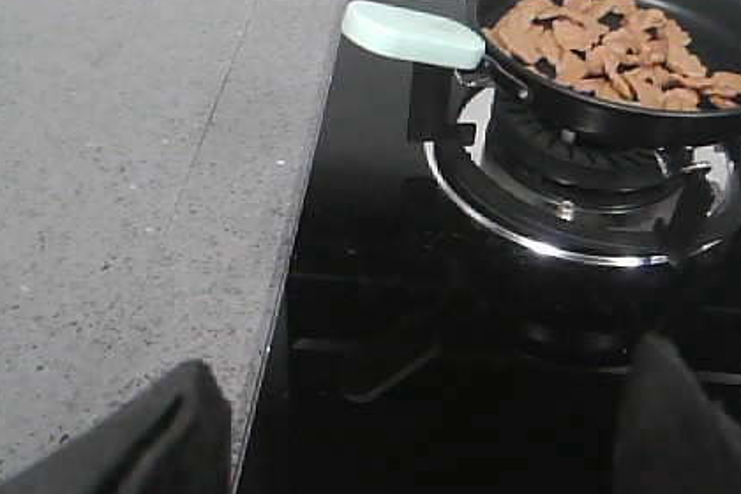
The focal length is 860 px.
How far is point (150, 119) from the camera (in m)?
0.471
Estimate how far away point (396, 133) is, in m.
0.480
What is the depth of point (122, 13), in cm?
54.8
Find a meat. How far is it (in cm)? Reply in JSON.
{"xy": [616, 52], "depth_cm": 42.5}
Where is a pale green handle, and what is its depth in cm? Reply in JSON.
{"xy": [390, 30], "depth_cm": 32.2}
